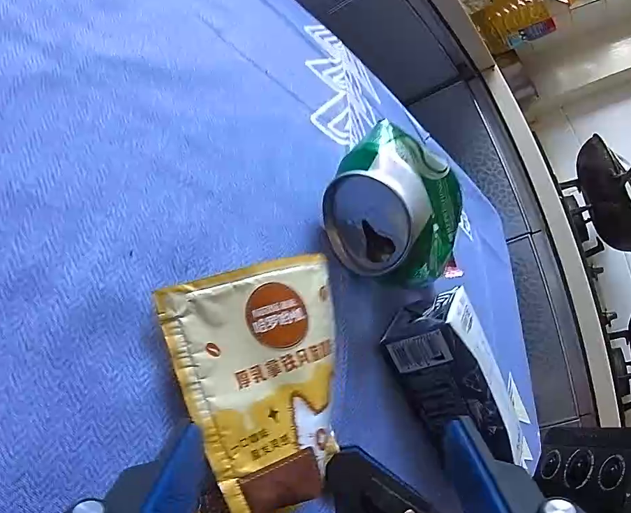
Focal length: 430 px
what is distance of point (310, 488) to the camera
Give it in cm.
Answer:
13.2
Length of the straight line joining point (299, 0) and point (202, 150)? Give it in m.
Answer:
0.550
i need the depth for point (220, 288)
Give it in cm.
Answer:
13.7
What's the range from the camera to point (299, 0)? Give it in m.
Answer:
0.590
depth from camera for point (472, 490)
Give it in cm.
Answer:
8.4
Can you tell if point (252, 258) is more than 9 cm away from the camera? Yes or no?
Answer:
Yes.
